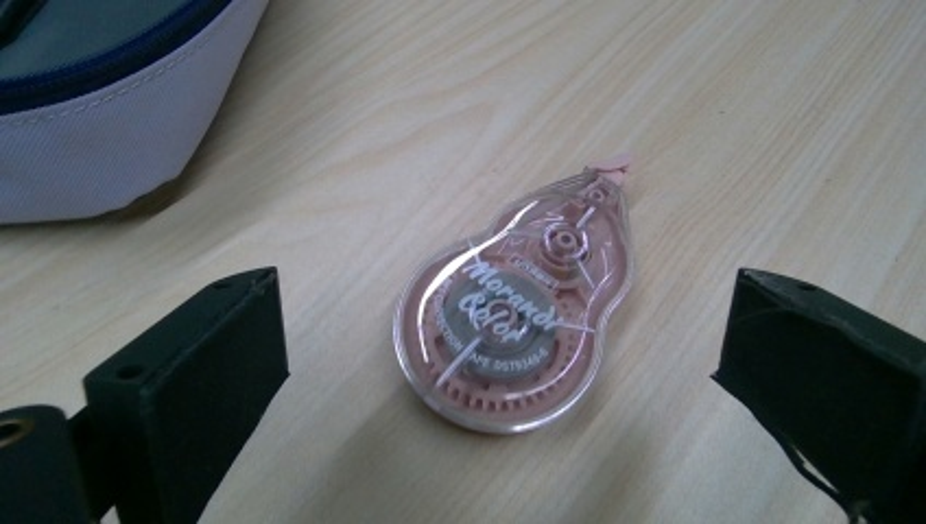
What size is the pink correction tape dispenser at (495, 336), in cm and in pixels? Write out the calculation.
Actual size ≈ 6.8 cm
Endpoints: (417, 389), (627, 247)
Apparent size = √((627 − 417)² + (389 − 247)²) = 254 px
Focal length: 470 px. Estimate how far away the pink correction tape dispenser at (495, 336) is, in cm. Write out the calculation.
Depth = focal length × actual size / apparent size = 470 × 6.8 / 254 = 12.6 cm
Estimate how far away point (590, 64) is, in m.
0.188
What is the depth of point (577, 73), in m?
0.185
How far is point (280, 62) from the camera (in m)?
0.187
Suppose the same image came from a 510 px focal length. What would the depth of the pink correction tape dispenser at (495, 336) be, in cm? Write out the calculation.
Depth = focal length × actual size / apparent size = 510 × 6.8 / 254 = 13.7 cm
